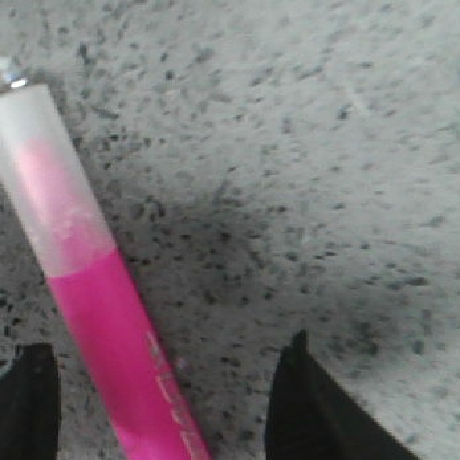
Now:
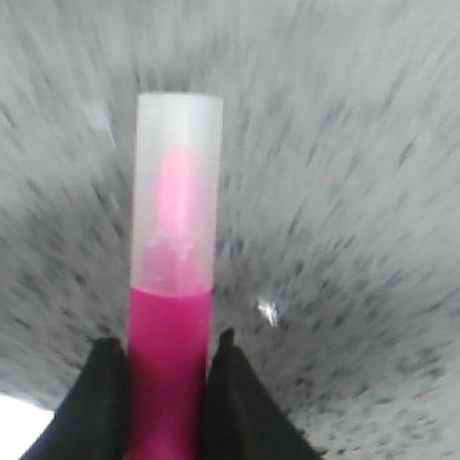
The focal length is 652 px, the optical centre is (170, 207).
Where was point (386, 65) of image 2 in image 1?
[314, 30]
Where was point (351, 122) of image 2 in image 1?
[277, 92]
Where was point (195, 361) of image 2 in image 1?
moved
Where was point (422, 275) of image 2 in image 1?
[347, 256]
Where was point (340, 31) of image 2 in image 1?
out of view
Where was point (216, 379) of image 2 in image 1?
on the gripper
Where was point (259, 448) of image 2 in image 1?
on the gripper
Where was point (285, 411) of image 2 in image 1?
on the gripper
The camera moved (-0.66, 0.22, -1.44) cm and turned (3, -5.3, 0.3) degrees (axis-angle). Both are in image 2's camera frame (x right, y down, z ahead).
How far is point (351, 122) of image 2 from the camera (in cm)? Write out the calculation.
Same point in image 1: (277, 92)
Lens distortion: small
Without the rotation = (277, 92) rotated by (-3, 5.3, -0.3) degrees = (338, 124)
Parallax in x = 338 − 351 = -13 px
Pixels from centre = 338 − 170 = 168 px
Depth = (focal length × move right − pixels from centre × move ahead) / parallax = (652 × (-0.66) − 168 × (-1.44)) / (-13) = (-430.32 − (-241.92)) / (-13) = -188.4 / (-13) = 14.5 cm
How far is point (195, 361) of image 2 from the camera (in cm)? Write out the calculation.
Same point in image 1: it moved, so can't triangulate
Depth ≈ 10.2 cm
